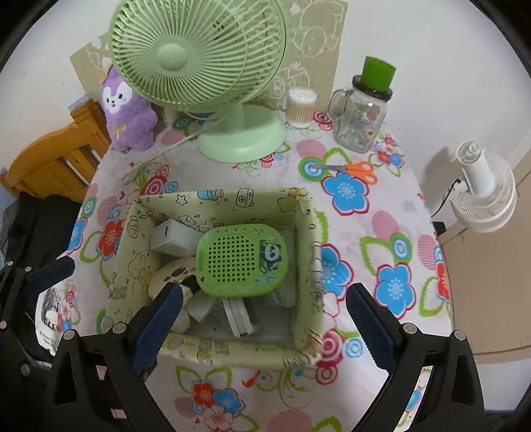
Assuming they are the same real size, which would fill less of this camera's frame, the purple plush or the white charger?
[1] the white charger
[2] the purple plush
[2]
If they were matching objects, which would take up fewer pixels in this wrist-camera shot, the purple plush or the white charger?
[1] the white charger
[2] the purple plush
[2]
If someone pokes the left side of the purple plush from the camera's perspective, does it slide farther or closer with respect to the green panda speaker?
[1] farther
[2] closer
[2]
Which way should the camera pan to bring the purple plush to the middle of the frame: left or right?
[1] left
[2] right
[1]
